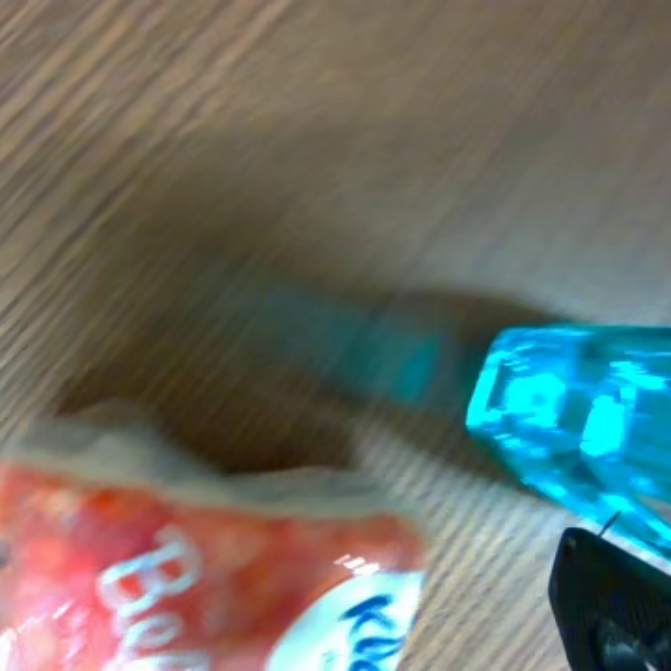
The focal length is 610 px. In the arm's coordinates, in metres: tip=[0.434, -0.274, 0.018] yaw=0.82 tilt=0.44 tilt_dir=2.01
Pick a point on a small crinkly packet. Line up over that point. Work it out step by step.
Small crinkly packet: at (164, 565)
Spot straight below the gripper: (258, 553)
Offset right in the image ≈ -0.015 m
Offset up in the image ≈ -0.002 m
Image right, in the arm's axes = (cos(yaw), sin(yaw)) = (cos(0.82), sin(0.82)) = (0.682, 0.731)
Image up, in the arm's axes = (-sin(yaw), cos(yaw)) = (-0.731, 0.682)
Move = offset right · image right + offset up · image up = -0.015 · (0.682, 0.731) + (-0.002) · (-0.731, 0.682) = (-0.009, -0.012) m
New position = tip + move = (0.434, -0.274) + (-0.009, -0.012) = (0.425, -0.286) m
Length of the move = √((-0.009)² + (-0.012)²) = 0.015 m
Lined up before moving (within 0.02 m)? 0.015 < 0.02, so yes
